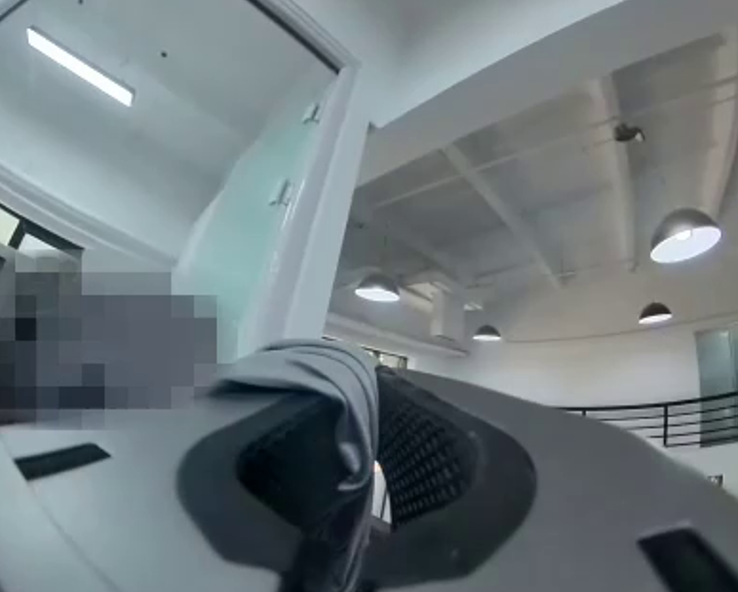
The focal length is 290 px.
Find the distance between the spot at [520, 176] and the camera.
It's 296.3 centimetres away.
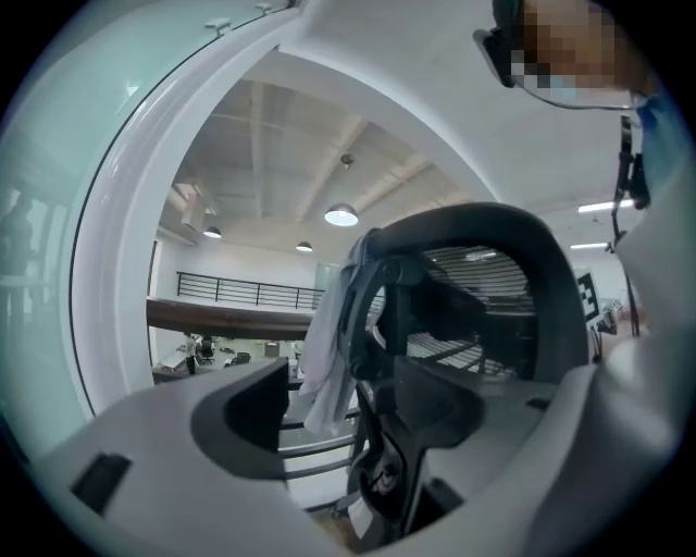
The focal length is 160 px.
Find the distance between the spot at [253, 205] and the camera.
It's 447.1 centimetres away.
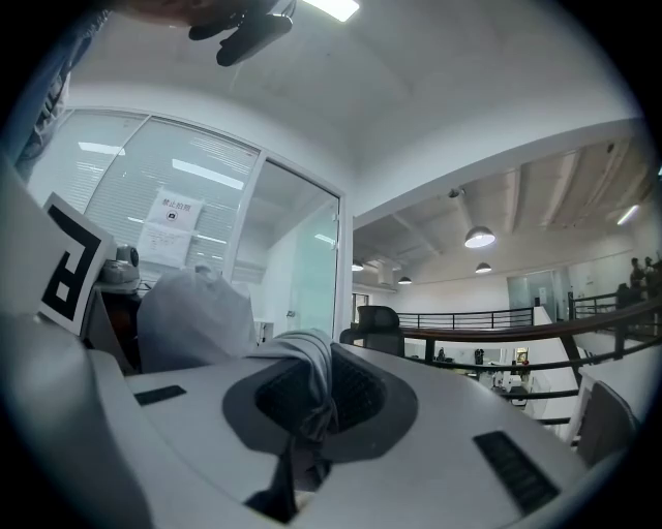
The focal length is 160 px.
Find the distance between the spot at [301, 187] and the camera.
It's 147.7 centimetres away.
